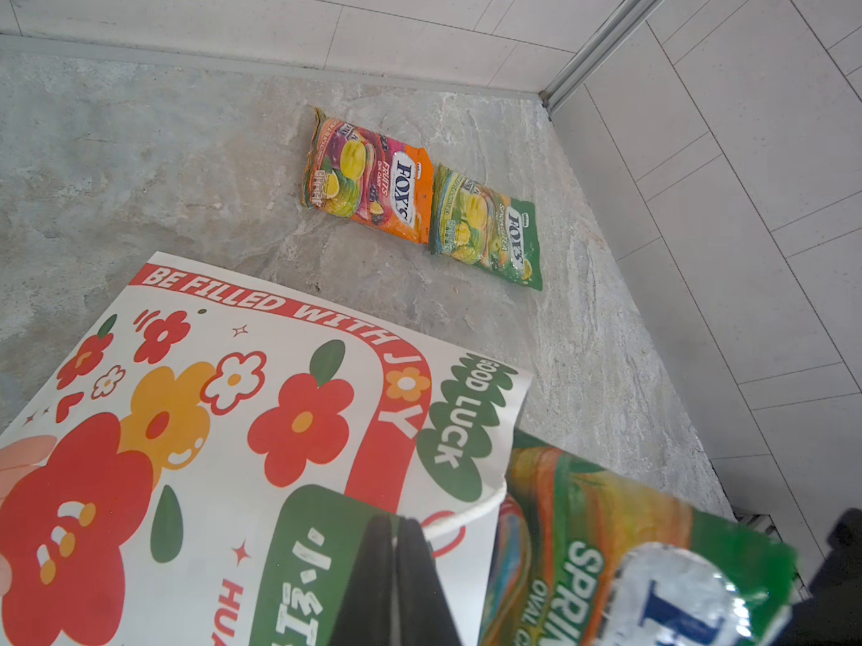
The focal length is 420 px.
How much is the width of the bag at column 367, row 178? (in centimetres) About 16.2 cm across.
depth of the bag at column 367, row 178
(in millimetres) Its depth is about 488 mm.
